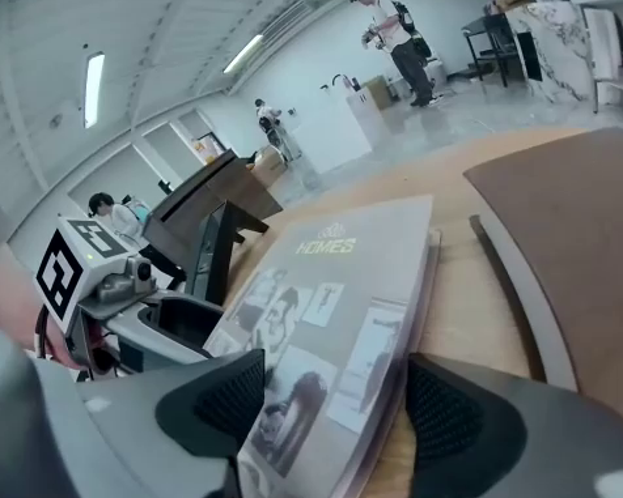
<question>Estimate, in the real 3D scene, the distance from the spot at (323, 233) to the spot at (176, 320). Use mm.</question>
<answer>178 mm</answer>
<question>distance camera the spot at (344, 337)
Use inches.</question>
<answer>3.6 in</answer>
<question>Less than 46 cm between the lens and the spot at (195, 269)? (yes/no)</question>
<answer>Yes</answer>
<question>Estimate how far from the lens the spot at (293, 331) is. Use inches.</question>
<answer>4.5 in</answer>
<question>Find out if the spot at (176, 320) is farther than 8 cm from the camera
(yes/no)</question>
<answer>Yes</answer>
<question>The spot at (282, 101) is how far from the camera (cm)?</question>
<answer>456.7 cm</answer>
